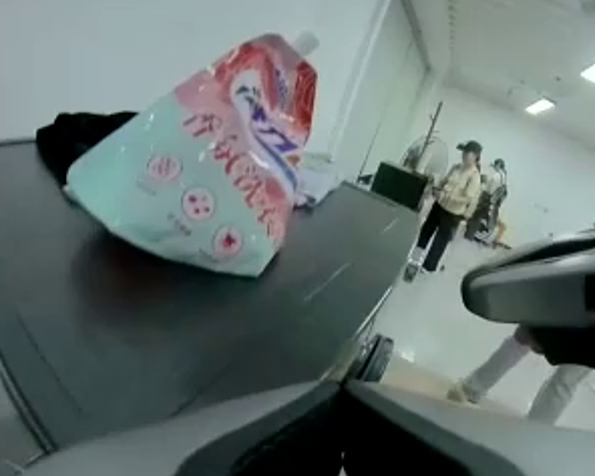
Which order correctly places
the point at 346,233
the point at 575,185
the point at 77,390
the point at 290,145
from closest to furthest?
1. the point at 77,390
2. the point at 290,145
3. the point at 346,233
4. the point at 575,185

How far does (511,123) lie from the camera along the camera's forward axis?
13.986 feet

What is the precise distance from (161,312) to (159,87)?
82.0 centimetres

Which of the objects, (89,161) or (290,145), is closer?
(89,161)

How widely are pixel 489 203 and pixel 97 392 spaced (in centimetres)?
544.1

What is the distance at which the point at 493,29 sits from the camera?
2.62 meters

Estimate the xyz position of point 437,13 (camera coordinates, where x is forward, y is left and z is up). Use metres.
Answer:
(2.672, -1.491, 2.526)

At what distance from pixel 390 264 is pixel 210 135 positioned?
23.1 cm

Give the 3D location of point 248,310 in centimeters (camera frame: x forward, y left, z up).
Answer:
(20.5, 3.4, -5.0)

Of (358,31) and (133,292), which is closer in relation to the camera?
(133,292)

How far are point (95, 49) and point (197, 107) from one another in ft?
2.05

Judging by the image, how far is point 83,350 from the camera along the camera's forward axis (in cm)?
13.6

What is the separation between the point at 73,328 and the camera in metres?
0.14

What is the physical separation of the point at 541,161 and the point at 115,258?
5.90 metres

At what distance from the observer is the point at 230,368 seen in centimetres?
15.8

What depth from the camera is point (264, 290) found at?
9.00 inches

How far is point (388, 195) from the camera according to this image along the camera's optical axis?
2225 mm

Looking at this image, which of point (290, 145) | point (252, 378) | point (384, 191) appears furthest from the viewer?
point (384, 191)

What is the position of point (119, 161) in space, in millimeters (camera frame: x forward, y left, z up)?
(187, 119, 50)

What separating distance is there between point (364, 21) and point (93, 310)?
2072mm

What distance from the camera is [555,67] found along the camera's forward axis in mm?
2584

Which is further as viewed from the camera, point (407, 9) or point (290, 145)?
point (407, 9)

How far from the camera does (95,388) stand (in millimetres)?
122
